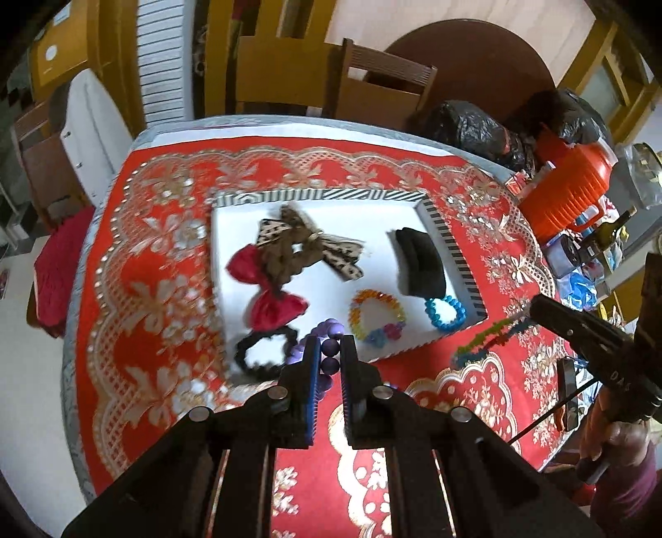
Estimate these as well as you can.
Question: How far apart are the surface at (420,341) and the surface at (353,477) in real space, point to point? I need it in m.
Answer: 0.183 m

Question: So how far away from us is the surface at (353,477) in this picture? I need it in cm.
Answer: 20.7 cm

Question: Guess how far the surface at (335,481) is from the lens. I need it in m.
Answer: 0.201 m

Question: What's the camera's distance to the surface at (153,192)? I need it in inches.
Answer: 12.1 in

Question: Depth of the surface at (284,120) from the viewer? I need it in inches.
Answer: 18.4 in

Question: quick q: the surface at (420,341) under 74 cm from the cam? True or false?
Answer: true

